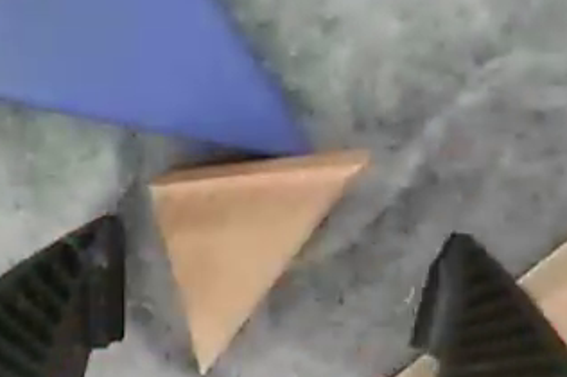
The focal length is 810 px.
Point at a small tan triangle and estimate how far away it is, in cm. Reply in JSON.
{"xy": [234, 227], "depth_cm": 12.4}
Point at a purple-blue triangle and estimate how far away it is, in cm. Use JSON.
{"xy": [106, 35], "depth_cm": 11.8}
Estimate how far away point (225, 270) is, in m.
0.13
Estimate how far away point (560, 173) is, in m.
0.13
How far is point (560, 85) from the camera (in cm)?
12.8
